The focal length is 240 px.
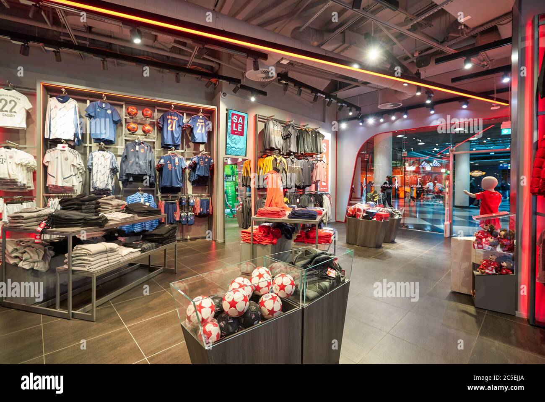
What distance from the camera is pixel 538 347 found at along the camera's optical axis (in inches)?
80.4

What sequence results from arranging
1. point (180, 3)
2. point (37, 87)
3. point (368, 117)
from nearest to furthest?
point (180, 3), point (37, 87), point (368, 117)

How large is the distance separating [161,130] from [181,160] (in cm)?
81

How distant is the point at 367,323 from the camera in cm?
241

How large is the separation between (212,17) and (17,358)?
456 centimetres

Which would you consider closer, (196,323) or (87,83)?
(196,323)

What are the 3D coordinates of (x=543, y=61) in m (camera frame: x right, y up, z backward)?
(2.57, 1.32, -2.30)

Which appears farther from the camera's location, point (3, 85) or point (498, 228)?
point (3, 85)

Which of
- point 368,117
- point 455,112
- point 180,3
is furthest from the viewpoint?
point 368,117

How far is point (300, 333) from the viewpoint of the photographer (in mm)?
1409

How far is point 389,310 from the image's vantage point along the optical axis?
8.75 feet

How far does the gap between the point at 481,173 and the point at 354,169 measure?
368 centimetres

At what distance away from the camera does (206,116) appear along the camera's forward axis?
6.05m

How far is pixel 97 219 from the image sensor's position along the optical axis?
2613mm

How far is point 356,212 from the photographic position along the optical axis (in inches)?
221

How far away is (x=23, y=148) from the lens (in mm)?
4492

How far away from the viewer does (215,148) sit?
5723mm

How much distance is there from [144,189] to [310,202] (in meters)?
4.21

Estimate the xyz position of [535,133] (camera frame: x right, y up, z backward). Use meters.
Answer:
(2.64, 0.67, -2.44)

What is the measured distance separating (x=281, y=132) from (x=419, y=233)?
498 centimetres

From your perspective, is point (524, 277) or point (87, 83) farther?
point (87, 83)

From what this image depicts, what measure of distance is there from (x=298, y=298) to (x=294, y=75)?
6914 millimetres

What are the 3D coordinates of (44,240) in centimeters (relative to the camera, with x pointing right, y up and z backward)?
(-278, -47, -296)
